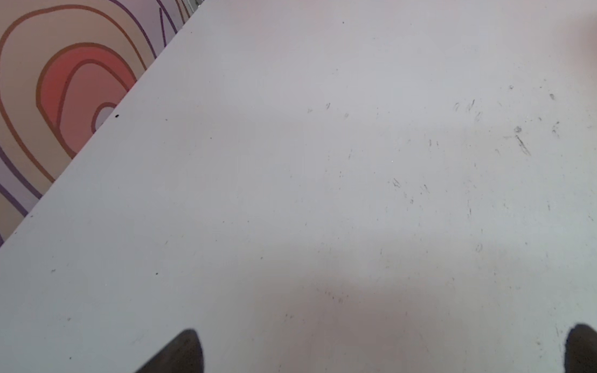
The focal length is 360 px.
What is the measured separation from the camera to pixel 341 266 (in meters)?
0.196

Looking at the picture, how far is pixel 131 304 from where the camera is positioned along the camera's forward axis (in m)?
0.218

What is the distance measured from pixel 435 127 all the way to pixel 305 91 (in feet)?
0.350

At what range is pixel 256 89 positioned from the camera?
29.9 centimetres

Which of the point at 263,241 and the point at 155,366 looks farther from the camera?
the point at 263,241

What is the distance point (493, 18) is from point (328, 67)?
0.158m

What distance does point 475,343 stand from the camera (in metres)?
0.158

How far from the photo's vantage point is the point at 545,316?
155mm

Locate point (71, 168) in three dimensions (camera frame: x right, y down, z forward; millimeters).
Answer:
(-150, -14, 290)

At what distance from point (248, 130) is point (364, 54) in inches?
4.51

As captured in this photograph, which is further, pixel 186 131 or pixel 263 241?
pixel 186 131

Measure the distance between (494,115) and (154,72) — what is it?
285mm

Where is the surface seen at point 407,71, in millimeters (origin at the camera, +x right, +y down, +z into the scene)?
(87, -86, 272)

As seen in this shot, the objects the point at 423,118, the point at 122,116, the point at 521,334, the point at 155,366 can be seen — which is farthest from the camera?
the point at 122,116

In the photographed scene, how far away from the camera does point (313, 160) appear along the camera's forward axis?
0.243 meters

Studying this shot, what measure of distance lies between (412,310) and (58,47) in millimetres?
347

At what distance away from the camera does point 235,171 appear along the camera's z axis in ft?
0.832

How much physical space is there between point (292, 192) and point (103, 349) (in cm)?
11.4

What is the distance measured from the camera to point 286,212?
0.738ft

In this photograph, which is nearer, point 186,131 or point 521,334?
point 521,334

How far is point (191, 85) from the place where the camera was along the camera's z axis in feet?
1.047

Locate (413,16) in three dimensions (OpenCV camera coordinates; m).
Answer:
(0.108, -0.150, 0.313)

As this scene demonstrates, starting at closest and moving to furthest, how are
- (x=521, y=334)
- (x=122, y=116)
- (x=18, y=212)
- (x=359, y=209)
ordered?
(x=521, y=334)
(x=359, y=209)
(x=122, y=116)
(x=18, y=212)
